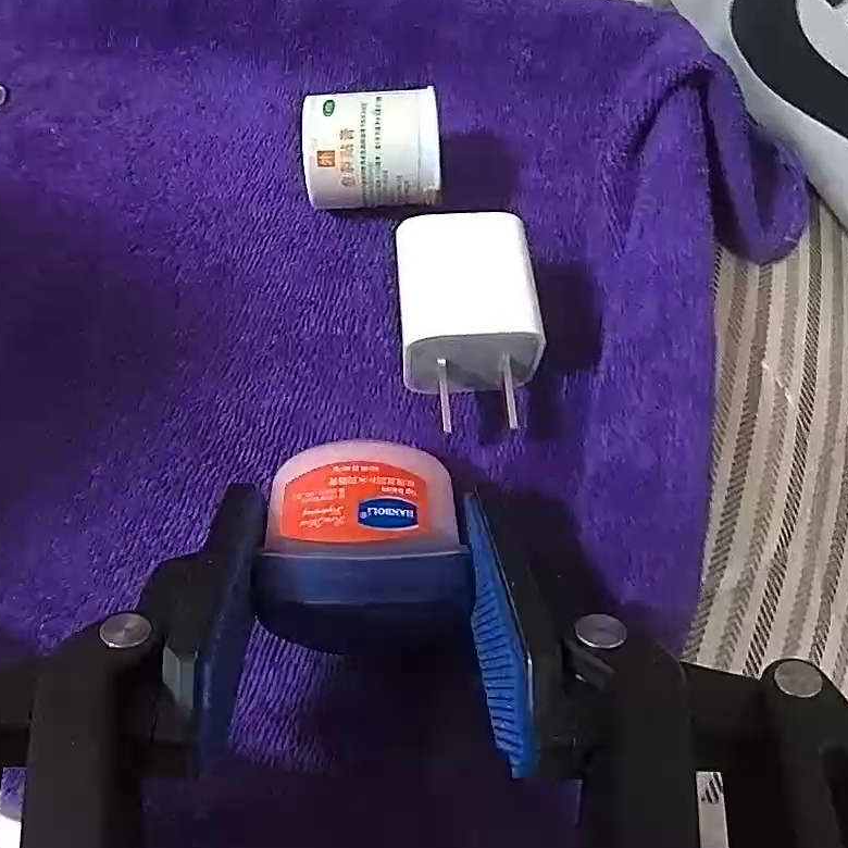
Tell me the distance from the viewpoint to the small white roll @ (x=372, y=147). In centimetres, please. 14.6 centimetres.
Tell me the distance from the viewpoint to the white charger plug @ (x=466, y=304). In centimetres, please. 12.3 centimetres.
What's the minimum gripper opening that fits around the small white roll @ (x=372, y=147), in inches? 1.2 inches.
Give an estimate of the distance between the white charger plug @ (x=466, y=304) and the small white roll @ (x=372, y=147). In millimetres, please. 47 millimetres.
